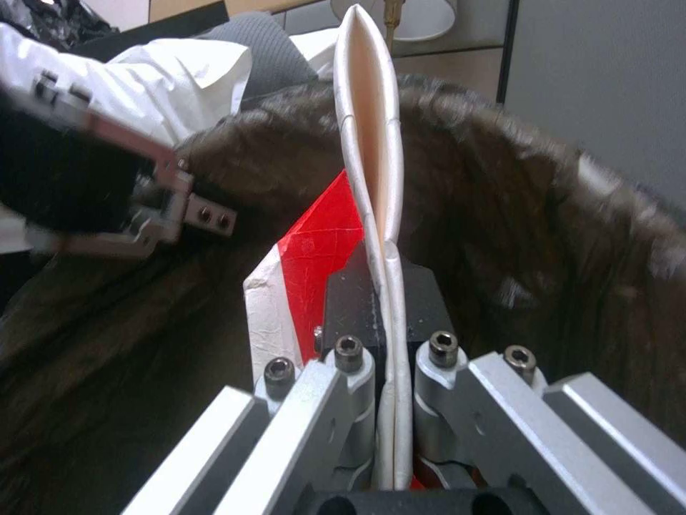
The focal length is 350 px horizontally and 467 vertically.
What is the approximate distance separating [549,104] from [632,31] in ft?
0.507

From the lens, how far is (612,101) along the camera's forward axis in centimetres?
66.6

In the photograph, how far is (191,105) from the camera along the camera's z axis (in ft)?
1.730

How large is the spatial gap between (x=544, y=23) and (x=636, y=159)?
10.97 inches

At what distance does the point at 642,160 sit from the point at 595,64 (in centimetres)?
16.6

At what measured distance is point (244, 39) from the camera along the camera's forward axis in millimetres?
687

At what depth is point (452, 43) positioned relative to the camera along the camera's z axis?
2.815 feet

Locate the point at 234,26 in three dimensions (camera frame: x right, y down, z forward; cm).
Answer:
(-21.4, -34.5, 68.3)

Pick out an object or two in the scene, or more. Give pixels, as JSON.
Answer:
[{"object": "bag", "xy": [544, 236]}]

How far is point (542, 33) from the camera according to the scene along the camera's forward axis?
738 millimetres

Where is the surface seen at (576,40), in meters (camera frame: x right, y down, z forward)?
(0.474, -0.334, 0.698)

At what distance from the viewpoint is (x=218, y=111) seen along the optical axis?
550mm

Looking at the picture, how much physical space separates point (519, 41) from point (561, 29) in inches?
3.13

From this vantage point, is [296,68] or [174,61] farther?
[296,68]

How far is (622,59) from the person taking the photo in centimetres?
65.3

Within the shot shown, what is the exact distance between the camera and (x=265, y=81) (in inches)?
28.86

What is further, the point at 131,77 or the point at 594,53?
the point at 594,53
